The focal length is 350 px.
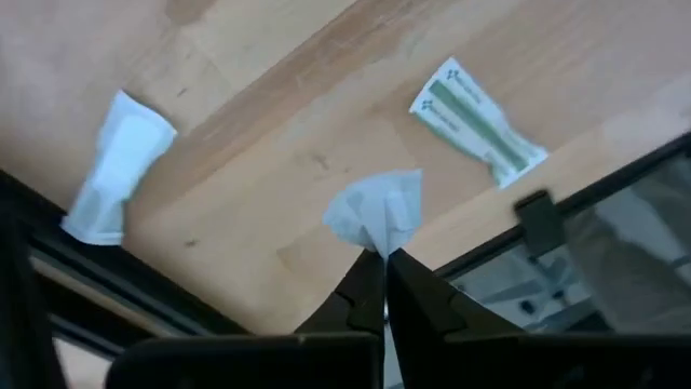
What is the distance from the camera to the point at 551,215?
0.768 ft

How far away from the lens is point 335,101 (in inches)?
7.09

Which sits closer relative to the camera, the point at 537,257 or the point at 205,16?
the point at 205,16

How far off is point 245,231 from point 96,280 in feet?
0.302

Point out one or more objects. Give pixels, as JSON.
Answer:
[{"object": "crumpled white packet", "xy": [374, 211]}]

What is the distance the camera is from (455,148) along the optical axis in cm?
20.2

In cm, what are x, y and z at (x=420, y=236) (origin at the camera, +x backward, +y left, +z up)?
(-23.8, -4.9, -2.6)

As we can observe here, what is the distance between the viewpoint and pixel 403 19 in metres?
0.163

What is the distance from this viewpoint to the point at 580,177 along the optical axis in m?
0.226

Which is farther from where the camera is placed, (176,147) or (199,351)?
(176,147)

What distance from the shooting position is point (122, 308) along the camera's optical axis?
23.4 centimetres

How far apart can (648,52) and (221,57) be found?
221 mm

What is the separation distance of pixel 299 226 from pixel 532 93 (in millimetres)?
155

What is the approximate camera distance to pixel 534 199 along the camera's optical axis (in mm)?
231

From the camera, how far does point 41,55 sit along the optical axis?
0.154 m

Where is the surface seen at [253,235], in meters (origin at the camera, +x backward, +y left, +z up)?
(-0.222, 0.061, -0.023)

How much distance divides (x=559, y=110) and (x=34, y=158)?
0.285 meters

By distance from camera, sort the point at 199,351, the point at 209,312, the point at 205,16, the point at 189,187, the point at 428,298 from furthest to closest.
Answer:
1. the point at 209,312
2. the point at 189,187
3. the point at 205,16
4. the point at 428,298
5. the point at 199,351
